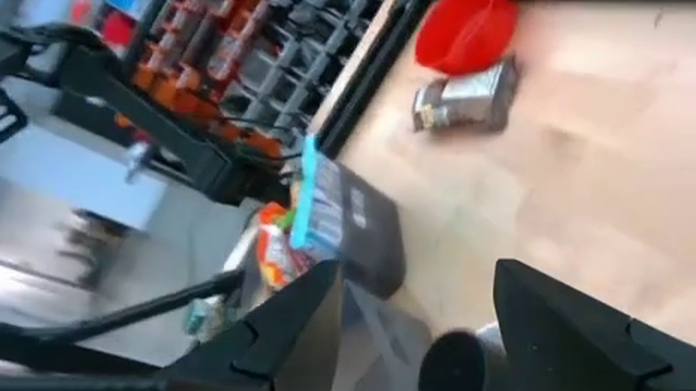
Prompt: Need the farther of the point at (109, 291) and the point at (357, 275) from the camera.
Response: Of the point at (109, 291) and the point at (357, 275), the more remote from the camera is the point at (109, 291).

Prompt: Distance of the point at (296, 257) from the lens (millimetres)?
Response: From the lens, the point at (296, 257) is about 459 mm away.

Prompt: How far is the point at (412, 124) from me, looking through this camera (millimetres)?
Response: The range from the camera to the point at (412, 124) is 533 mm.

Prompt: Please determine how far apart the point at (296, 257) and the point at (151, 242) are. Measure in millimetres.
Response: The point at (296, 257) and the point at (151, 242) sit about 4760 mm from each other.

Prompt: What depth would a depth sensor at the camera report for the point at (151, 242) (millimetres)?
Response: From the viewpoint of this photo, the point at (151, 242) is 4816 mm away.

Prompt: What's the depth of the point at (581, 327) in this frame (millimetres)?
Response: The range from the camera to the point at (581, 327) is 69 mm.

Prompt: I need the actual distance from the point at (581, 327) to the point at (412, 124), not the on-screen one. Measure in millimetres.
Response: The distance of the point at (581, 327) from the point at (412, 124) is about 475 mm.

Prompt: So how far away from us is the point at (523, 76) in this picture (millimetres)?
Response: The depth of the point at (523, 76) is 444 mm.

